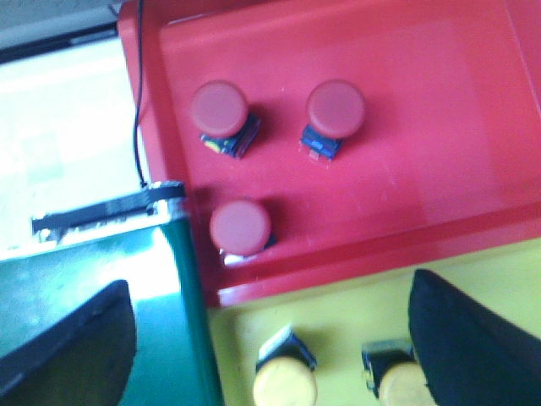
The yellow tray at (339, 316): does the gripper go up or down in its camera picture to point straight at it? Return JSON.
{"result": "down"}

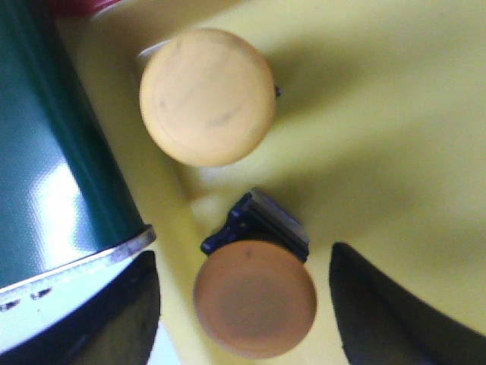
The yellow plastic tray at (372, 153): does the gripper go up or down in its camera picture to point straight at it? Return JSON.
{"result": "up"}

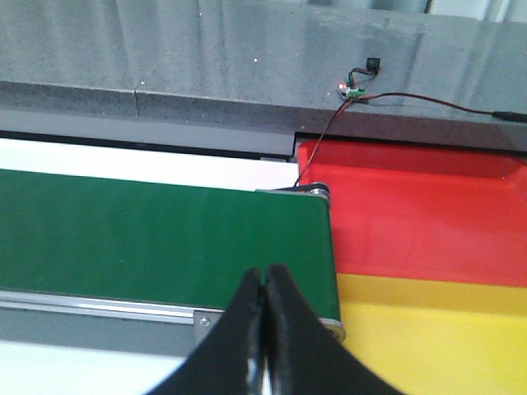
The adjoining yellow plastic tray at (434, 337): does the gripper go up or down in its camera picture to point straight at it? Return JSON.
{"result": "down"}

